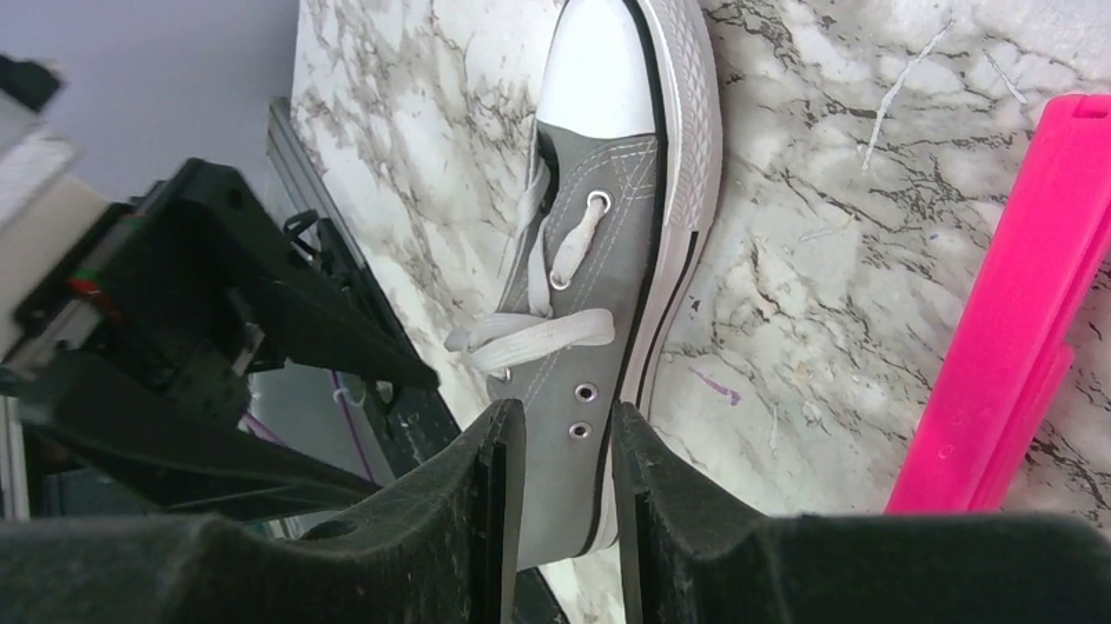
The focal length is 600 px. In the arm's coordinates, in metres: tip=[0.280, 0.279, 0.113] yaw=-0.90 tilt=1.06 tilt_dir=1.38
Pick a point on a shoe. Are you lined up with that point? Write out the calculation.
Shoe: at (626, 137)
Where the gripper would land if lowered vertically: (787, 359)
Error right in the image ≈ -0.036 m
Error up in the image ≈ 0.077 m
Image right, in the arm's axes = (cos(yaw), sin(yaw)) = (cos(-0.90), sin(-0.90)) = (0.622, -0.783)
Image up, in the arm's axes = (-sin(yaw), cos(yaw)) = (0.783, 0.622)
Move = error right × image right + error up × image up = -0.036 × (0.622, -0.783) + 0.077 × (0.783, 0.622) = (0.038, 0.076) m
Goal = tip + move = (0.280, 0.279) + (0.038, 0.076) = (0.318, 0.355) m
Distance to move = √(0.038² + 0.076²) = 0.085 m
Lined up (within 0.02 m)? 0.085 ≥ 0.02, so no
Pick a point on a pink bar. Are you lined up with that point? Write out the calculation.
Pink bar: at (1099, 138)
Where the gripper would land if lowered vertically: (787, 359)
Error right in the image ≈ 0.085 m
Error up in the image ≈ 0.062 m
Image right, in the arm's axes = (cos(yaw), sin(yaw)) = (cos(-0.90), sin(-0.90)) = (0.622, -0.783)
Image up, in the arm's axes = (-sin(yaw), cos(yaw)) = (0.783, 0.622)
Move = error right × image right + error up × image up = 0.085 × (0.622, -0.783) + 0.062 × (0.783, 0.622) = (0.101, -0.028) m
Goal = tip + move = (0.280, 0.279) + (0.101, -0.028) = (0.381, 0.251) m
Distance to move = √(0.101² + (-0.028)²) = 0.105 m
Lined up (within 0.02 m)? 0.105 ≥ 0.02, so no
